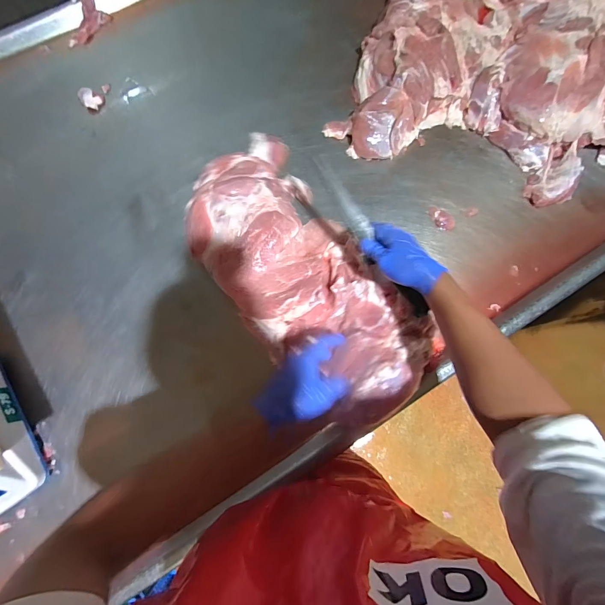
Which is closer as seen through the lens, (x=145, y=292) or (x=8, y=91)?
(x=145, y=292)

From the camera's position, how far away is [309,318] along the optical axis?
0.57 meters

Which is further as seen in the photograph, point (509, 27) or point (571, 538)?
point (509, 27)

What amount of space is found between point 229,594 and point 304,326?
37.6 cm

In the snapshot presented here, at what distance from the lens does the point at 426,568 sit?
23.4 centimetres

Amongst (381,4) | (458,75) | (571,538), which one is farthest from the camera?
(381,4)

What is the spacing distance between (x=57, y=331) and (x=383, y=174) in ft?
2.38

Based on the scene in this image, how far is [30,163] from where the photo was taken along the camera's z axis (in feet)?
2.21

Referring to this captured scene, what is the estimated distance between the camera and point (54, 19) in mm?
768

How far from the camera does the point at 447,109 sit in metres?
0.72

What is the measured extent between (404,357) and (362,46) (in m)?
0.69

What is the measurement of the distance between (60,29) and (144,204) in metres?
0.51

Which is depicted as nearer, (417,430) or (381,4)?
(381,4)

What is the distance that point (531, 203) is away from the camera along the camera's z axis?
68.7 centimetres

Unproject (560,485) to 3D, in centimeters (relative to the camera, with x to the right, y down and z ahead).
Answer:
(21.5, 15.3, 27.1)

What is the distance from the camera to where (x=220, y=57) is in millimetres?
730

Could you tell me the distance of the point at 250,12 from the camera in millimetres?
744

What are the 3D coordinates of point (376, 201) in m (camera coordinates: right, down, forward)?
(0.158, -0.216, 0.693)

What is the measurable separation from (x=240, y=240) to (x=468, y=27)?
2.164ft

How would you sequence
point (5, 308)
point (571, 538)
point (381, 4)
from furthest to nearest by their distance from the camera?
point (381, 4), point (5, 308), point (571, 538)

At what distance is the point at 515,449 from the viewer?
33.5 centimetres

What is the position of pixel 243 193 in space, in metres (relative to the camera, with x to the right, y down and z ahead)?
(-0.108, -0.199, 0.594)

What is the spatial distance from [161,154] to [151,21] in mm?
342
